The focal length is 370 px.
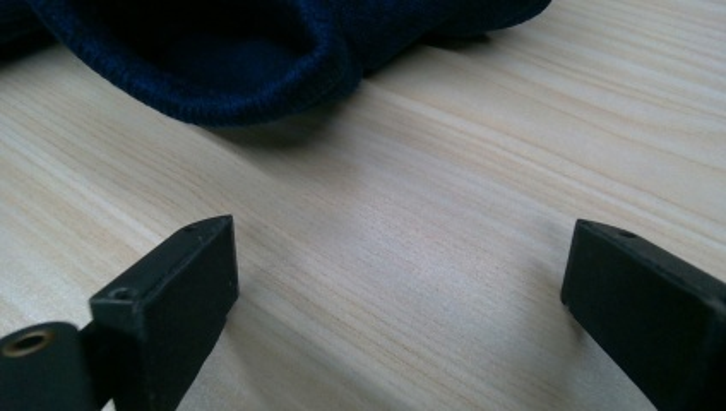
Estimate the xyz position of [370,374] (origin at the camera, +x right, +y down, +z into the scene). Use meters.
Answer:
(0.002, 0.042, 0.091)

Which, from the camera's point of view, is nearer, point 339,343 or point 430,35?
point 339,343

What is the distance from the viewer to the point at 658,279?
0.062 metres

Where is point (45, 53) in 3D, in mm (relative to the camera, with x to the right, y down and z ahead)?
(-123, -59, 144)

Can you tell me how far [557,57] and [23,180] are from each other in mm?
191

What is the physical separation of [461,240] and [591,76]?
0.088 m

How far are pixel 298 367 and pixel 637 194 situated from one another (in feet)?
0.370

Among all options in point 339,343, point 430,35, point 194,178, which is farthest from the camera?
point 430,35

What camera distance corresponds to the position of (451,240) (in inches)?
4.24

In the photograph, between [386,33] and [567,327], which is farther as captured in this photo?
[386,33]

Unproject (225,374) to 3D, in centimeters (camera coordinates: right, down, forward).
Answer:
(-3.4, 4.2, 9.1)

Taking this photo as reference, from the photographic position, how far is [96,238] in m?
0.108

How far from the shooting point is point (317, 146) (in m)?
0.123

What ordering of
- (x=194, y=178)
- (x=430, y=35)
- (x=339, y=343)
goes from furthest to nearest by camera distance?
(x=430, y=35), (x=194, y=178), (x=339, y=343)

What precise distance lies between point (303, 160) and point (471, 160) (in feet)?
0.178

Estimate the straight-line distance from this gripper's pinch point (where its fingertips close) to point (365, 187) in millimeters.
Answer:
15

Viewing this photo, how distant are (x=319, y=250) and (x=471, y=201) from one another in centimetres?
4.8

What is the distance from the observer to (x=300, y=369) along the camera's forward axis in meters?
0.092

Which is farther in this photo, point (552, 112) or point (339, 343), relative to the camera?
point (552, 112)

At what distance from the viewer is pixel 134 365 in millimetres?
52

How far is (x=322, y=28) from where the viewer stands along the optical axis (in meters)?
0.084

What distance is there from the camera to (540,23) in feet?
0.501

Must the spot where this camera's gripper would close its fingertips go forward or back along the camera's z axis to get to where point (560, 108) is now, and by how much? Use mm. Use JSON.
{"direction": "forward", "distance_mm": 19}

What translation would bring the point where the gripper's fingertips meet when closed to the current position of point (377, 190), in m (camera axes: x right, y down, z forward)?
(-0.004, -0.011, 0.003)

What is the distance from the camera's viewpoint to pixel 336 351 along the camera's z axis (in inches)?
3.69

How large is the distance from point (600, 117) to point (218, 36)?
0.459 feet

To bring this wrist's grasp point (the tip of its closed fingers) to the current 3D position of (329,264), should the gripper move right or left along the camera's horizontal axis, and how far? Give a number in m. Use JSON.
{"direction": "left", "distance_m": 0.018}
